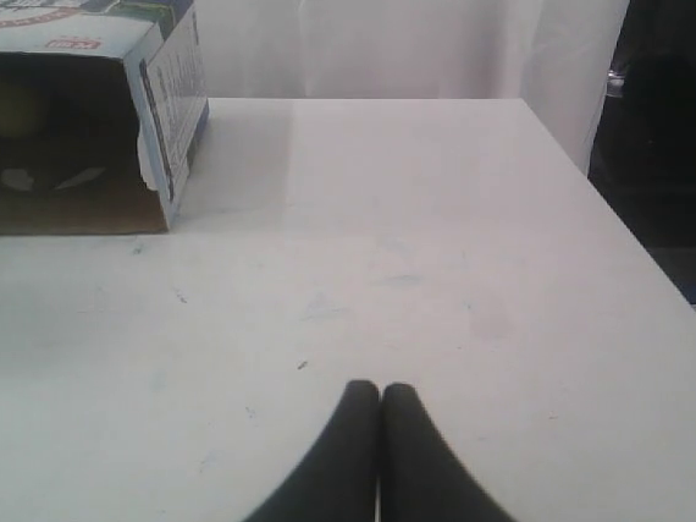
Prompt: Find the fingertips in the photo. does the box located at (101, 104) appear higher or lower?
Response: The box located at (101, 104) is higher in the photo.

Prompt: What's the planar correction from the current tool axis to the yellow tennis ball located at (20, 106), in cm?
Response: Move the gripper 24 cm left and 3 cm up.

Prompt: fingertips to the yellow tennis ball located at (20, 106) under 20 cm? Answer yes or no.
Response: no

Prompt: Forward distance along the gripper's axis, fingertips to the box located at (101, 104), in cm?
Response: 33 cm forward.

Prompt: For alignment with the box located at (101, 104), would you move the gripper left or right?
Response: Should be left.

